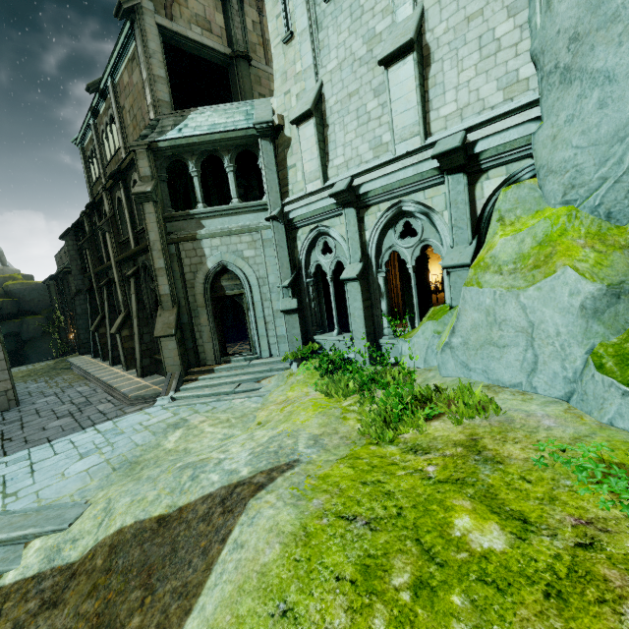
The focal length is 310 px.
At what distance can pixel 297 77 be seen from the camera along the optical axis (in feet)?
35.7

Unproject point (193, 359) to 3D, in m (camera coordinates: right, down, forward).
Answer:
(-4.86, 1.79, 12.59)

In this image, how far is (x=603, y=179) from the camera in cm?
511

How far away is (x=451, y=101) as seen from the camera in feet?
24.4

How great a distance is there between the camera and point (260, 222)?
1217 cm

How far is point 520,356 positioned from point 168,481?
6446 millimetres

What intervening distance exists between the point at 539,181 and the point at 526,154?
752 mm

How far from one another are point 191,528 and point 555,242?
713 cm

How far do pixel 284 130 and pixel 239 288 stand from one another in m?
6.11

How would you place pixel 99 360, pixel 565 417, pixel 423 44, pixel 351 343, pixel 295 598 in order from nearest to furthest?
pixel 295 598
pixel 565 417
pixel 423 44
pixel 351 343
pixel 99 360

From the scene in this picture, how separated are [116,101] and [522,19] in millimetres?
17318

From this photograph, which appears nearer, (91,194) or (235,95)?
(235,95)

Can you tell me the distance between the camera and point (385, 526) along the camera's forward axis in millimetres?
3340

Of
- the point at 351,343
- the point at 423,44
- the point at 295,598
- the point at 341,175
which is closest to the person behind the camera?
the point at 295,598

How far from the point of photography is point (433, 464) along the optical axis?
414cm

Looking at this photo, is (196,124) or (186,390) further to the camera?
(196,124)

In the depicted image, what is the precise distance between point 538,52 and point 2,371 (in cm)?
1967

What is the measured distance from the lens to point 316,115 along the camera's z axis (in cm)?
999

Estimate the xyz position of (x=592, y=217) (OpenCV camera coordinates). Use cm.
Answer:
(472, -165, 535)

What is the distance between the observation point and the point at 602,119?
4.91 m

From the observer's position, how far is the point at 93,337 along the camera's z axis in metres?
20.8

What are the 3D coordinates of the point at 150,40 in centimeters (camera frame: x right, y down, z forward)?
(-650, -1088, 1250)

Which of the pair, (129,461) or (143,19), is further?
(143,19)
